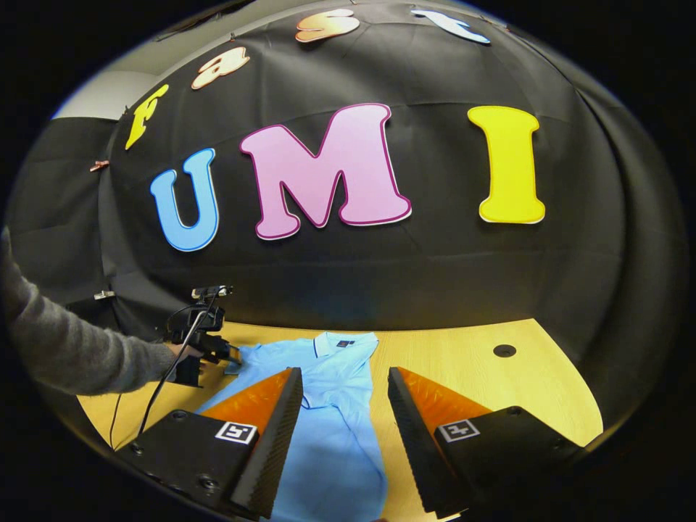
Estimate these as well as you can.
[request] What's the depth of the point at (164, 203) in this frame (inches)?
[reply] approximately 21.8 inches
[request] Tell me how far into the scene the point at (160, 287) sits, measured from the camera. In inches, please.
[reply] approximately 28.7 inches
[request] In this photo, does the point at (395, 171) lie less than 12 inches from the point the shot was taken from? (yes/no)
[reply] no
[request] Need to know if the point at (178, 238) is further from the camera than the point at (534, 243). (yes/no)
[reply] yes
